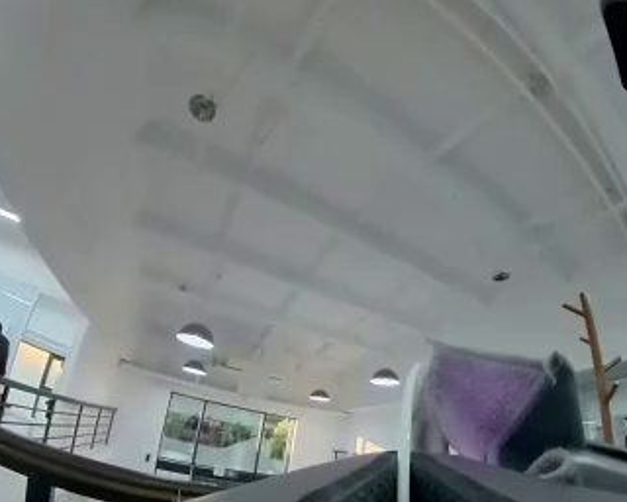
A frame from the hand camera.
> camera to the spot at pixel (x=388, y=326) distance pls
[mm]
Approx. 5284mm.
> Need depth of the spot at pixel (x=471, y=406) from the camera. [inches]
Approx. 4.9in.
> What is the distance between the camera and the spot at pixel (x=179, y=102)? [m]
Approx. 2.882m.
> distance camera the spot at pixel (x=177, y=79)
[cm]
Approx. 267.2cm.
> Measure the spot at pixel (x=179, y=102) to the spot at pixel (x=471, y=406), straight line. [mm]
Approx. 3461mm.
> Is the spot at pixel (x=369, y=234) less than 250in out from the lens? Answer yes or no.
Yes.
